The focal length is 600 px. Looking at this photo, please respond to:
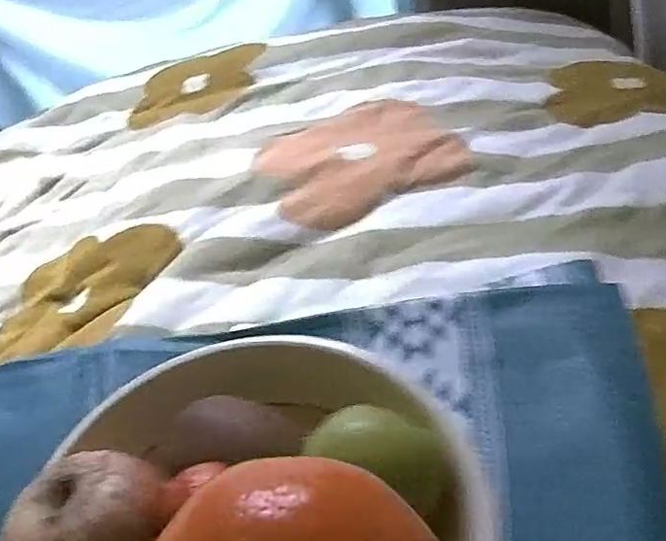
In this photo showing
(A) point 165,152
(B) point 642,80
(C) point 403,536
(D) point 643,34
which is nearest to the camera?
(C) point 403,536

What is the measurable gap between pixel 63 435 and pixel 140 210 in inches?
21.12

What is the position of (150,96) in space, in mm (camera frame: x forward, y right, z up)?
(1116, -346, 362)

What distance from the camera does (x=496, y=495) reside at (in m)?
0.22

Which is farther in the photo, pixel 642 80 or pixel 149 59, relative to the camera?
pixel 149 59

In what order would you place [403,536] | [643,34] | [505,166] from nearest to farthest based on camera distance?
1. [403,536]
2. [505,166]
3. [643,34]

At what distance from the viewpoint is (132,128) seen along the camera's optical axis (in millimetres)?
1058

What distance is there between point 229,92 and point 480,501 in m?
0.96

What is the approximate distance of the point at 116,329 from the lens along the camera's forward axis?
0.62m

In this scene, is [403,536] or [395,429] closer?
[403,536]

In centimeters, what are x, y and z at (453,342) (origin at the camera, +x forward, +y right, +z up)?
(28.2, 5.8, -3.3)

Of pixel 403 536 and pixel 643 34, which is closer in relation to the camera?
pixel 403 536

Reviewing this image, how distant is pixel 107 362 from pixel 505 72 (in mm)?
787

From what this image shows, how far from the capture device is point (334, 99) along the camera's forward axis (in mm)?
913

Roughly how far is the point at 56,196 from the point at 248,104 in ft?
1.18

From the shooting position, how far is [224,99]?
1.01 meters

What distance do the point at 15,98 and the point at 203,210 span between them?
1.16 meters

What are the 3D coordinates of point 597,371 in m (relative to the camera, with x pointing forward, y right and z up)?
(0.248, 0.120, -0.039)

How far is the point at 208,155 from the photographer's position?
875 mm

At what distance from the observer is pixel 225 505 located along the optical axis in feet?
0.30

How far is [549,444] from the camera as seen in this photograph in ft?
0.75

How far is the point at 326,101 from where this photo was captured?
0.91m

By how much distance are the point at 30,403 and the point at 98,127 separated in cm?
90.5
